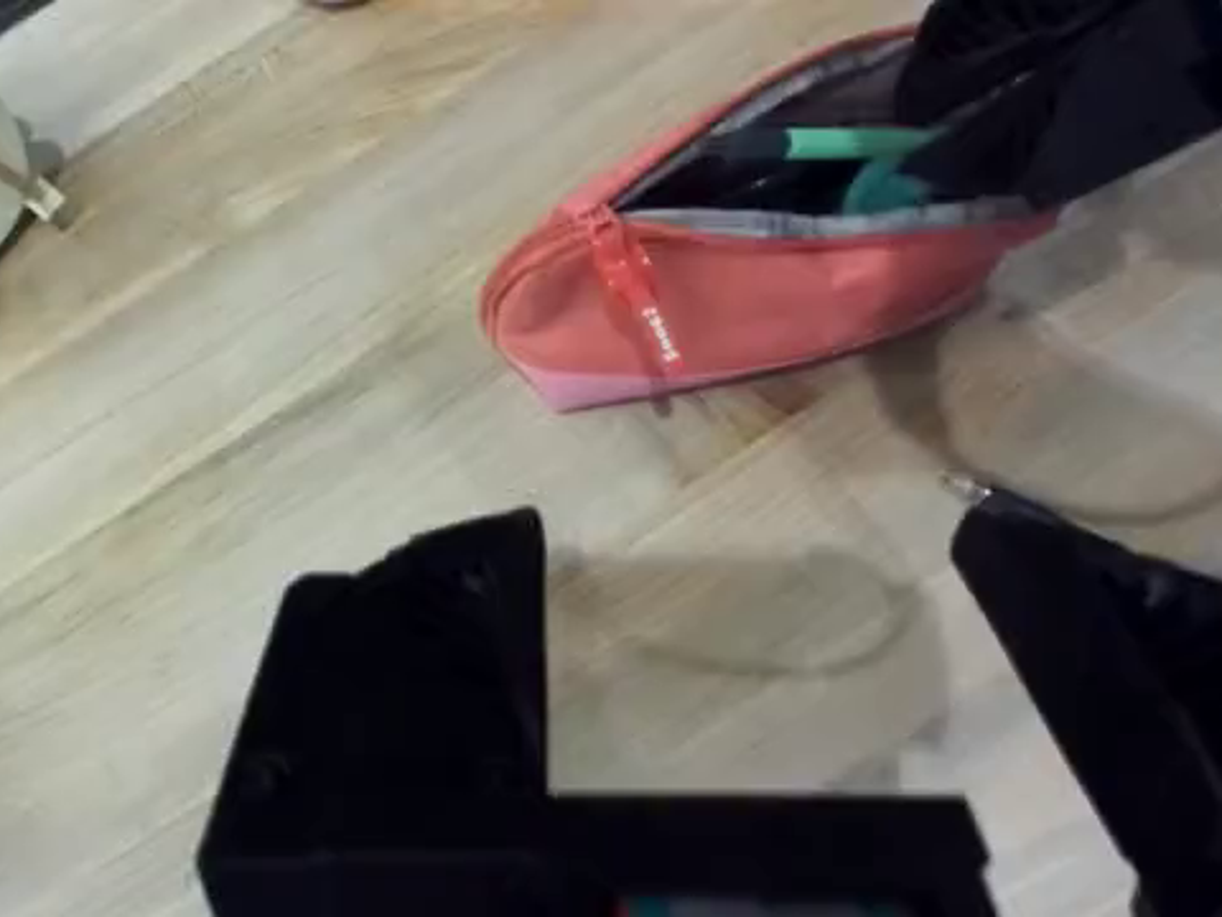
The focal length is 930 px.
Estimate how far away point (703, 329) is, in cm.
37.4
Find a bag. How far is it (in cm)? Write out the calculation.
Location: (691, 281)
Edge pixels: (685, 128), (818, 357)
Apparent span = sqrt((818 - 685)^2 + (357 - 128)^2) = 265 px
Real span: about 10.5 cm
Depth = focal length * real span / apparent span = 930 * 10.5 / 265 = 36.8 cm
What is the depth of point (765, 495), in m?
0.413
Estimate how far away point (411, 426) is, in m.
0.438
